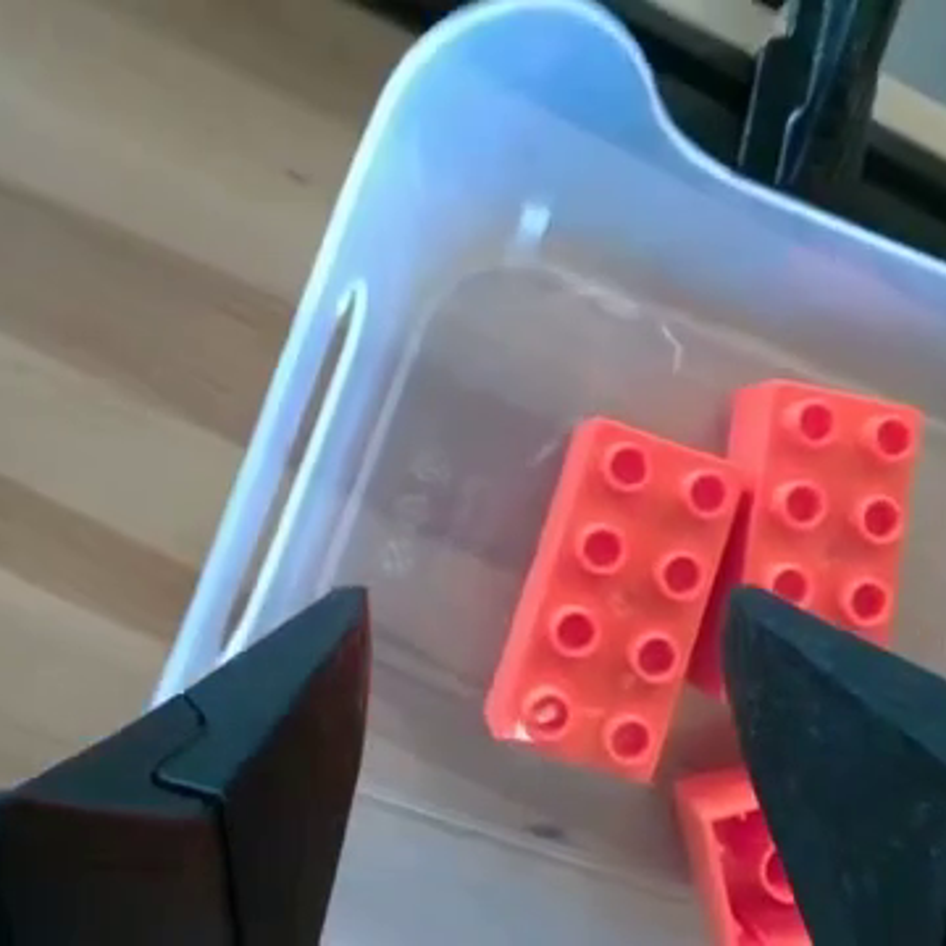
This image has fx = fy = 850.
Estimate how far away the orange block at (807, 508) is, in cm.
17.5
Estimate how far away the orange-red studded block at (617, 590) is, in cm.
16.2
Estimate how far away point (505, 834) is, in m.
0.19
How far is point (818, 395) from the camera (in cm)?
17.0
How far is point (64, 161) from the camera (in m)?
0.18
